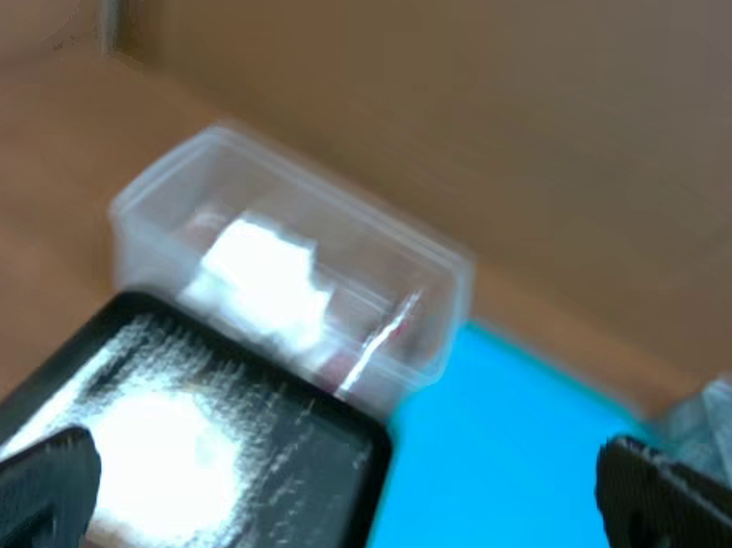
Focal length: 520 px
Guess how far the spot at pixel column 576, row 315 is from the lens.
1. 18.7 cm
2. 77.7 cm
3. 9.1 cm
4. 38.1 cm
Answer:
2.
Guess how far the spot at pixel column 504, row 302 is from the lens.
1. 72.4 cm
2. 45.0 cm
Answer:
1.
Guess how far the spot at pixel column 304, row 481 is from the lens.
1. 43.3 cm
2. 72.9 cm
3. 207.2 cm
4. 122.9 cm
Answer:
1.
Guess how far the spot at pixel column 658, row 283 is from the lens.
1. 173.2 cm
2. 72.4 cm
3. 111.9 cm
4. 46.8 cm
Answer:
2.
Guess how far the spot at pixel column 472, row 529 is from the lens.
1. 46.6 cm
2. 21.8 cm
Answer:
1.
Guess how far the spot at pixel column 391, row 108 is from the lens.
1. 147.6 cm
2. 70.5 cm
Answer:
2.
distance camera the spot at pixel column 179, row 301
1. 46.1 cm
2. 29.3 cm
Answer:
1.
